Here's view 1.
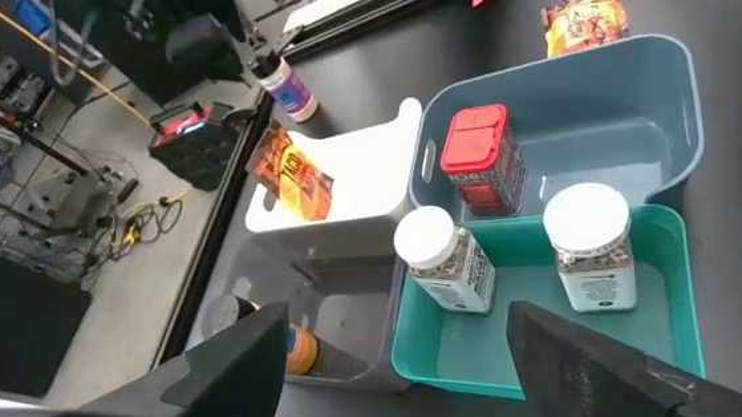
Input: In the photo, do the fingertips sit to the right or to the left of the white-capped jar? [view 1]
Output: left
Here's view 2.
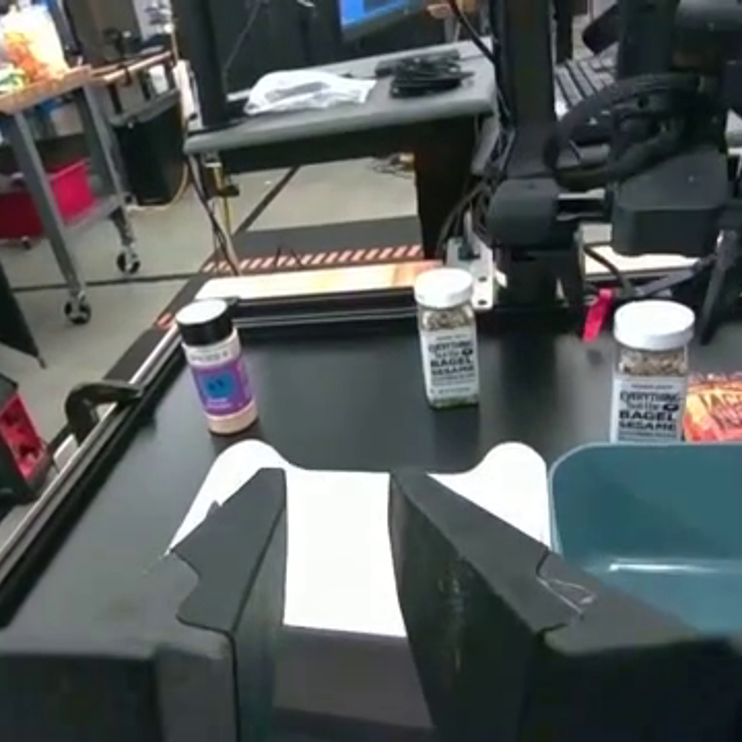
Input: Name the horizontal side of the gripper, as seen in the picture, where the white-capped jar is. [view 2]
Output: right
